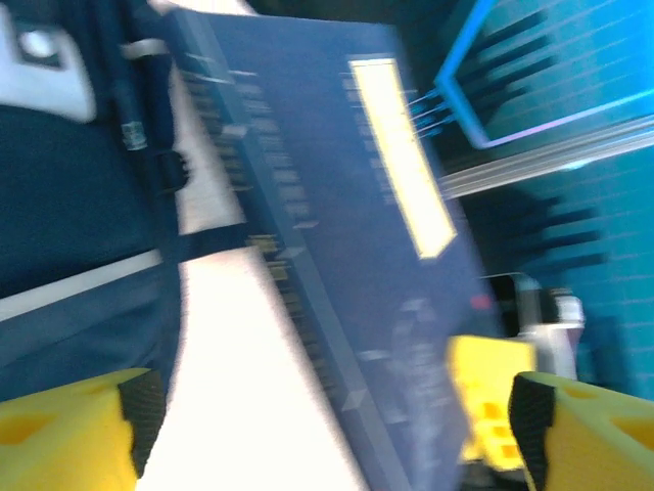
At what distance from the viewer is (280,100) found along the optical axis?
126 millimetres

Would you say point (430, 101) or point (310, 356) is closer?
point (310, 356)

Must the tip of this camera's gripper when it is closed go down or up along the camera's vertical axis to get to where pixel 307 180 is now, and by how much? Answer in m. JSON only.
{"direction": "up", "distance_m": 0.055}

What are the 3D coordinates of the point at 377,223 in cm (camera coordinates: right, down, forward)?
(1.9, -0.8, 15.1)

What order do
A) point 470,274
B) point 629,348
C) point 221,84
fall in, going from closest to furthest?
point 221,84 → point 470,274 → point 629,348

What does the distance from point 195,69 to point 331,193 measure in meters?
0.055

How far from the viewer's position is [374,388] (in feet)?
0.430

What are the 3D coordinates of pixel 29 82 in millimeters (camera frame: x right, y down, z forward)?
(-164, -89, 217)

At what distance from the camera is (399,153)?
17.5 cm

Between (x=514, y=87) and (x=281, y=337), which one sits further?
(x=514, y=87)

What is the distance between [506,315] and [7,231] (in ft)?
0.924

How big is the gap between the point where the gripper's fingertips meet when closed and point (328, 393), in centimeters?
2.9

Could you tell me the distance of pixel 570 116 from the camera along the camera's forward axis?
0.688m

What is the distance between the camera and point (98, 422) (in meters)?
0.072

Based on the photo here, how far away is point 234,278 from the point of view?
38.7 centimetres

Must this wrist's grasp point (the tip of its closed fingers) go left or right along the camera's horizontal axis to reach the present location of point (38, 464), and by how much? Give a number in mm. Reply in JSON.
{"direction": "left", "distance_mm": 43}

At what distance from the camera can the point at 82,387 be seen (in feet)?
0.262

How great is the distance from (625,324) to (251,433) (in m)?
0.610

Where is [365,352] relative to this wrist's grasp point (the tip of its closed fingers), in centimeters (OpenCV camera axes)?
(1.1, 0.1, 3.8)

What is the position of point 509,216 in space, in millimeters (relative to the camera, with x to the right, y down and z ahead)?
(367, -57, 796)

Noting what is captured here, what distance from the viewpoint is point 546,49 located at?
568 mm

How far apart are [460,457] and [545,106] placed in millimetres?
679

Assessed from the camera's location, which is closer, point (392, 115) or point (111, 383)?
point (111, 383)

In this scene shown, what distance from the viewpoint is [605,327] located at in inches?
25.40

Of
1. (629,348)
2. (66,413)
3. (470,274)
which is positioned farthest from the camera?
(629,348)

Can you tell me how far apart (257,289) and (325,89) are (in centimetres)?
29.3

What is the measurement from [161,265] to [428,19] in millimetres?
486
